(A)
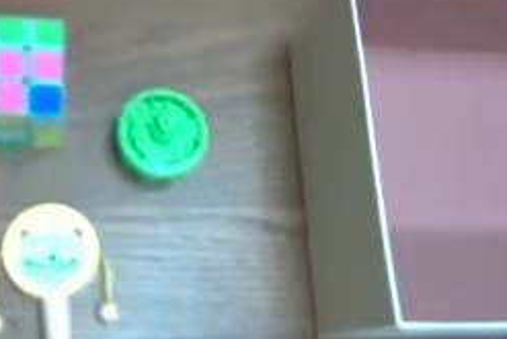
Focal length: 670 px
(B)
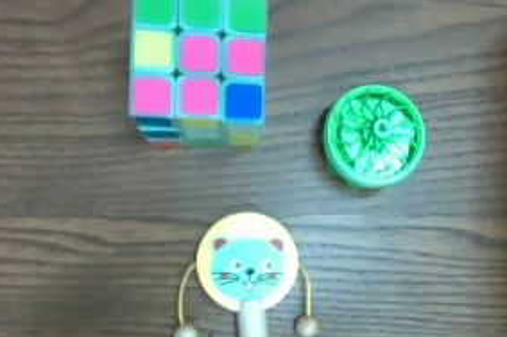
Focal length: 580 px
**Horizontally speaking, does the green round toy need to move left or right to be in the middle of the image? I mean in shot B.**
left

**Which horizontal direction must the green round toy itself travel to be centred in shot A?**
right

